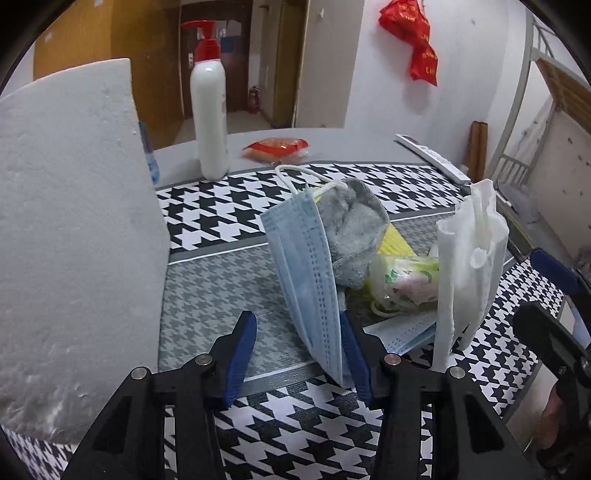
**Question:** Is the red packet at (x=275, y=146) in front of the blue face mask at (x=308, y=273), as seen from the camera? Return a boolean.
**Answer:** False

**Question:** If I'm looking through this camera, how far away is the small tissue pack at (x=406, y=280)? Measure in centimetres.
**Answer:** 11.7 centimetres, roughly.

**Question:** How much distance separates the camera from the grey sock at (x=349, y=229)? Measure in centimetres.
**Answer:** Close to 14.7 centimetres.

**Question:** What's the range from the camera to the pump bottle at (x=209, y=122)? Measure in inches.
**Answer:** Close to 7.7 inches.

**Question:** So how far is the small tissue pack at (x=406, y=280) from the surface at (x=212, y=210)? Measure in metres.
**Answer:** Somewhere around 0.189 metres.

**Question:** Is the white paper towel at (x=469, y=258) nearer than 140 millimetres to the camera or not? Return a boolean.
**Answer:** True

